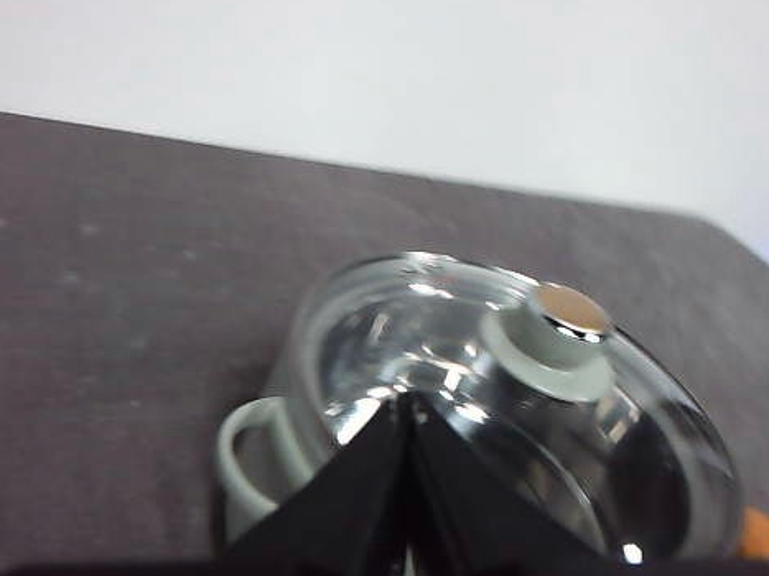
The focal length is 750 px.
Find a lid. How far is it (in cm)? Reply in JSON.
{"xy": [522, 361], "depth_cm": 34.7}
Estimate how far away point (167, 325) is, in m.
0.547
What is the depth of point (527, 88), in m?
0.944
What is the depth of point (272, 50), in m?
0.792
